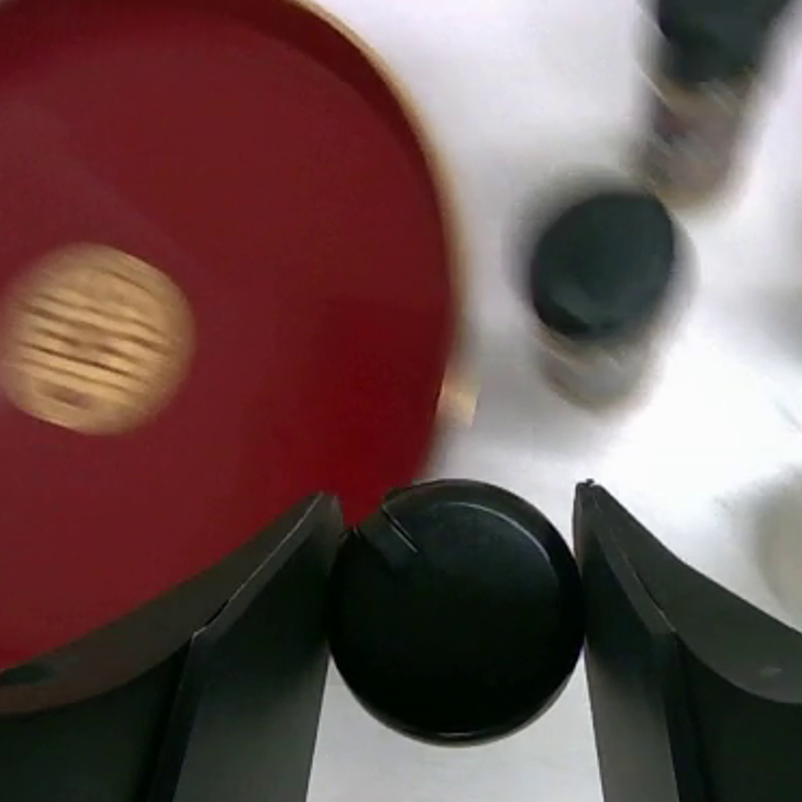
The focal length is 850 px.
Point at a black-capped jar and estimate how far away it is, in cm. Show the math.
Pixel: (606, 261)
Opposite edges: (529, 273), (668, 313)
Size in pixels = √((668 − 529)² + (313 − 273)²) = 145 px
Actual size ≈ 3.4 cm
Depth = focal length × actual size / size in pixels = 850 × 3.4 / 145 = 19.9 cm
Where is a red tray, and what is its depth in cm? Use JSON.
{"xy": [123, 300], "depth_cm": 33.1}
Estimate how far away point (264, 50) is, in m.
0.34
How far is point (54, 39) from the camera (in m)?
0.35
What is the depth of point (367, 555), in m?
0.13
